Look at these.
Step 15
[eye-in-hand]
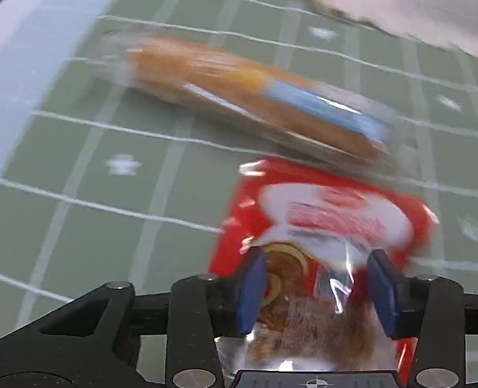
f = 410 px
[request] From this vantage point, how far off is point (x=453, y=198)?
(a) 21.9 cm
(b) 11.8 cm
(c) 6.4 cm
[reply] a
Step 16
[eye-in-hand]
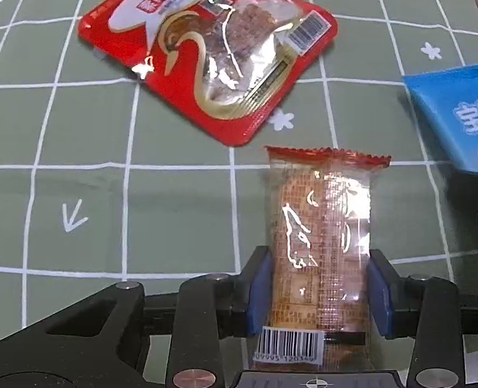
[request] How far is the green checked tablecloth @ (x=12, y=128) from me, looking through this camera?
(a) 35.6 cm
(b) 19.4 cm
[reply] b
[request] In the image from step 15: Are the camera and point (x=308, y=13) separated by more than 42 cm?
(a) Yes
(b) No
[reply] b
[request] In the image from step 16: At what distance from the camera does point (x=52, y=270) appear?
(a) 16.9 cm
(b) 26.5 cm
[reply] a
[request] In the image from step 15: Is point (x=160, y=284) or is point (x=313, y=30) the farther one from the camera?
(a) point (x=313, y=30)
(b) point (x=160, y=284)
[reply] a
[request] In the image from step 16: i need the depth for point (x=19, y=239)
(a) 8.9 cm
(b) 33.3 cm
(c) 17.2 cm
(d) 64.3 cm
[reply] c
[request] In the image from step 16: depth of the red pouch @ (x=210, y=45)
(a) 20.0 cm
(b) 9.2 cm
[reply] a
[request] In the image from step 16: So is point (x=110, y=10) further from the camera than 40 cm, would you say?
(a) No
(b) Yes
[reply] a
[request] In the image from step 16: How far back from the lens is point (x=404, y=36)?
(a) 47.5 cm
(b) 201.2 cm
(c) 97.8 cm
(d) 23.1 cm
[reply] d
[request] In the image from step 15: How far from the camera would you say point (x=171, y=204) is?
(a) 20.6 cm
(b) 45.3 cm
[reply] a
